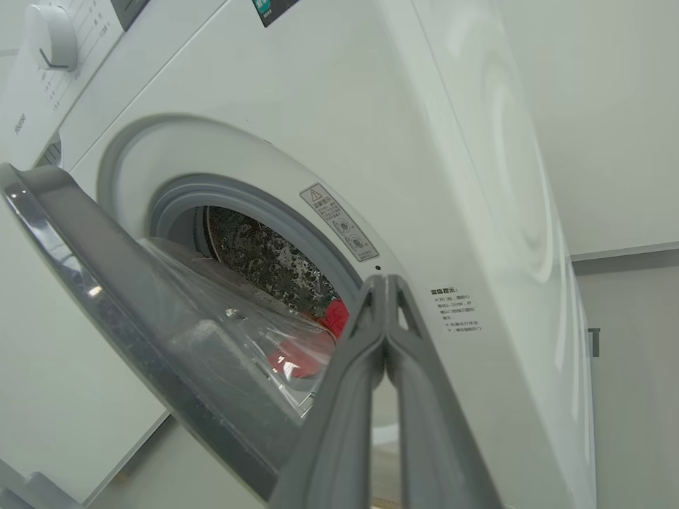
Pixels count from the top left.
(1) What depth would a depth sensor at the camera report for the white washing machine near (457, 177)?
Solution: about 22 centimeters
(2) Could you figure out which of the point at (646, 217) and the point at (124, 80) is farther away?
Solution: the point at (646, 217)
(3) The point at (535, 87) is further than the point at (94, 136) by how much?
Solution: about 26 centimeters
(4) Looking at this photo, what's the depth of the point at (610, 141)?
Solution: about 61 centimeters
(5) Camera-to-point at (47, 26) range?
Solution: about 31 centimeters
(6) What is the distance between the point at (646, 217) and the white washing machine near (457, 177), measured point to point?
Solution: about 66 centimeters
